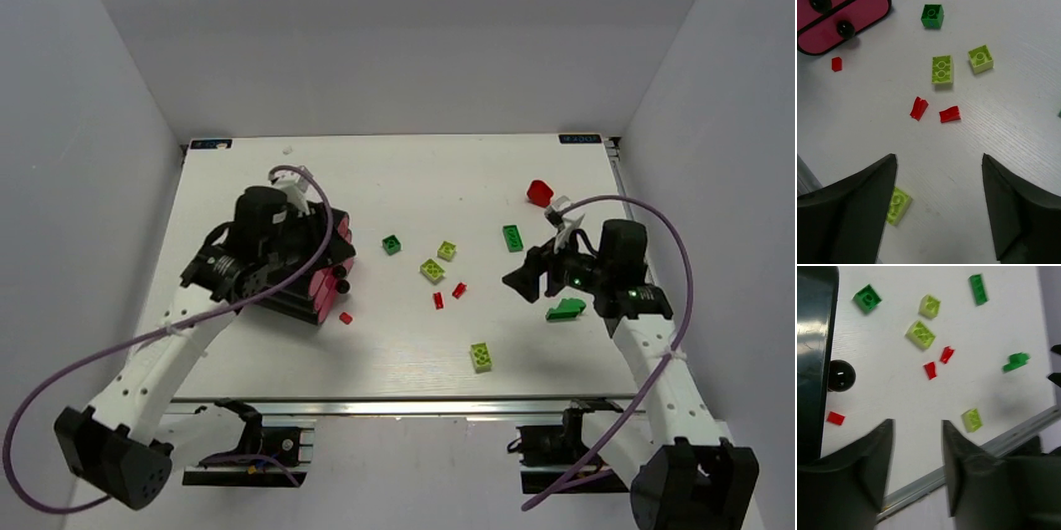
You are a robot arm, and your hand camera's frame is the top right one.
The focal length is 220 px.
The pink drawers at pixel <819, 39> lies to the gripper's left.
Depth-wise, along the approach, the pink drawers at pixel <819, 39> lies in front of the fingers by 29.9 centimetres.
